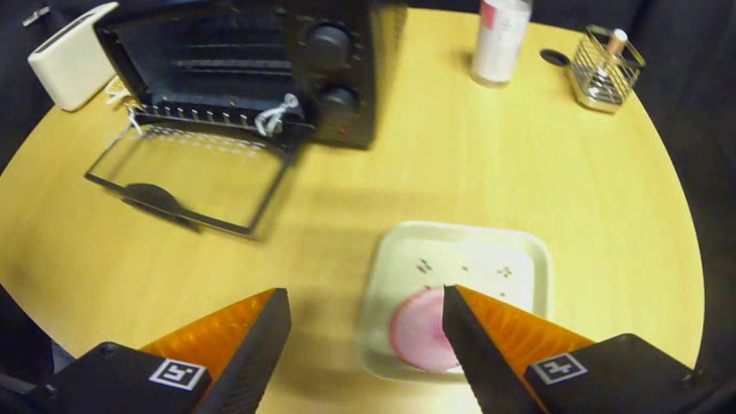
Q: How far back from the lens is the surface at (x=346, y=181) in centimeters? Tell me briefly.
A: Estimated at 33.5 cm.
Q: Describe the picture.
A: A gripper with two orange-padded fingers is over a round-edged wooden table holding a black toaster oven with its door open, a pale tray with a pink round object on it, a white and pink cylindrical container and a small wire basket.
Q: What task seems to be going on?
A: The gripper seems to be reaching for the pink round object on the pale tray, perhaps to move it to or from the open toaster oven.
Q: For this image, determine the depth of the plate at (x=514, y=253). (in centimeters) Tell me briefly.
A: Looks like 27.8 cm.
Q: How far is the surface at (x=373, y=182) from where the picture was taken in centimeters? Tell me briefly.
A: Close to 33.1 cm.
